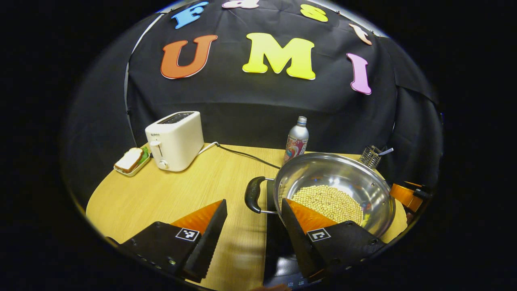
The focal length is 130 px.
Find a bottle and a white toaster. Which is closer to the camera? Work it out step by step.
Bottle: at (297, 139), depth ≈ 35.1 cm
White toaster: at (174, 139), depth ≈ 28.0 cm
Compare the depths: 28.0 < 35.1
Answer: white toaster
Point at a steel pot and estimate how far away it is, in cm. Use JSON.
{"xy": [343, 178], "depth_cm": 25.5}
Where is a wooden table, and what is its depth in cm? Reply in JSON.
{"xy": [161, 198], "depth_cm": 22.9}
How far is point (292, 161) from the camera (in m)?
0.249
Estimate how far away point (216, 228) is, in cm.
9.3
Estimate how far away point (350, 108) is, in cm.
52.5
